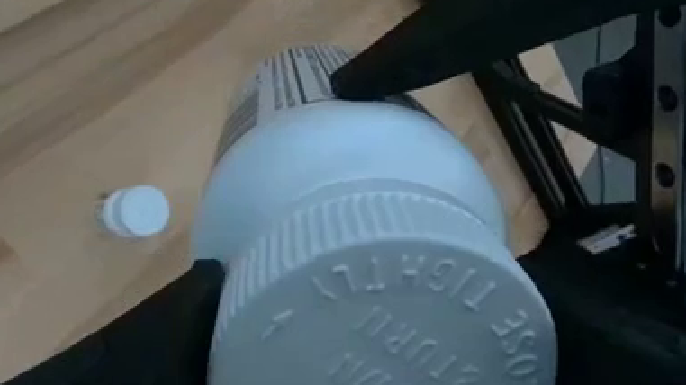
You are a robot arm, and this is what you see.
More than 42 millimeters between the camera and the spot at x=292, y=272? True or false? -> true
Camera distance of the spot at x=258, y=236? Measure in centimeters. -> 8.6 centimeters
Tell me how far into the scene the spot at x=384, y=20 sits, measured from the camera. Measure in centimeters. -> 64.8 centimeters
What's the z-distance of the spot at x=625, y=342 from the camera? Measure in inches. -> 2.9 inches
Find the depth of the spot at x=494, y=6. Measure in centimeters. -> 11.4 centimeters
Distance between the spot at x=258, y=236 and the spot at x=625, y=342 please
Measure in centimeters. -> 5.0 centimeters
